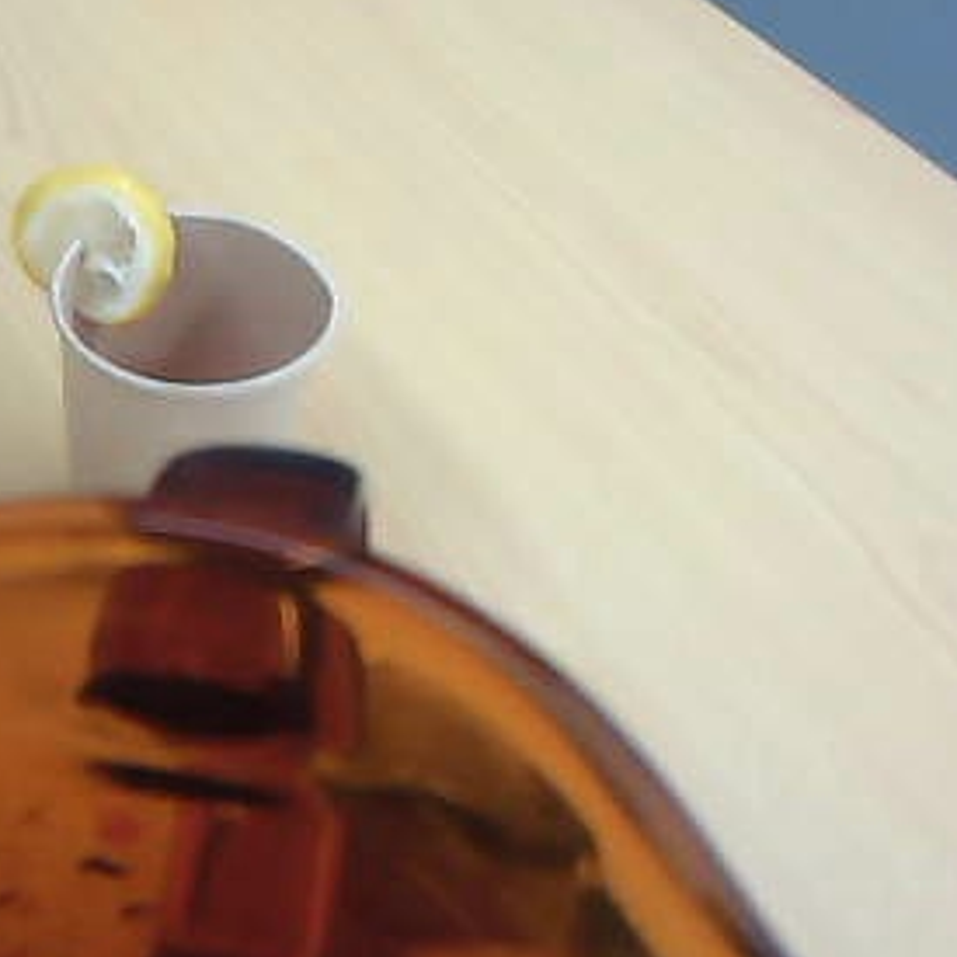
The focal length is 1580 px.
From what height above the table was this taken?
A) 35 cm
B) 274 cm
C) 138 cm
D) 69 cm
A) 35 cm
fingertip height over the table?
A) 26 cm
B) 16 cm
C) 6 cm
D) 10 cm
A) 26 cm
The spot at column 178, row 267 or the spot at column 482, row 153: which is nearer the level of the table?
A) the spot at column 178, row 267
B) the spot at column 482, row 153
B) the spot at column 482, row 153
